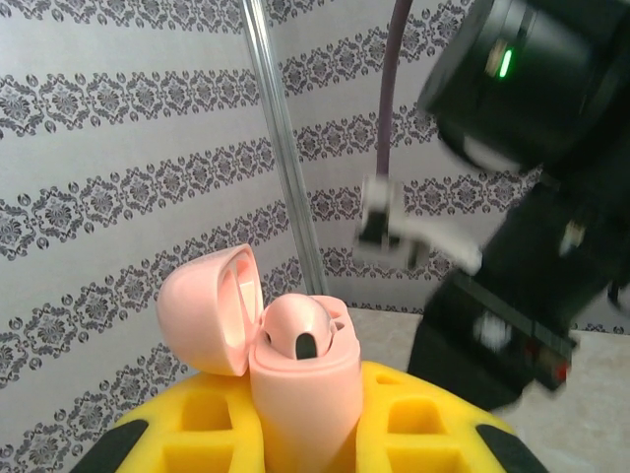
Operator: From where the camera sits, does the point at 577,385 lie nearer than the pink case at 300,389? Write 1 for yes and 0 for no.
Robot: 0
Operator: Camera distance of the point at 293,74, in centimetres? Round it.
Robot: 77 centimetres
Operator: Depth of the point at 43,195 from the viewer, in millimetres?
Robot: 479 millimetres
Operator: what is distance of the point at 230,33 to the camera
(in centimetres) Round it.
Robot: 73 centimetres
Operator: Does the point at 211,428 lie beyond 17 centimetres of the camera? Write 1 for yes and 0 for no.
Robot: 0
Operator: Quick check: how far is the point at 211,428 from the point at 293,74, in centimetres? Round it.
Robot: 78 centimetres
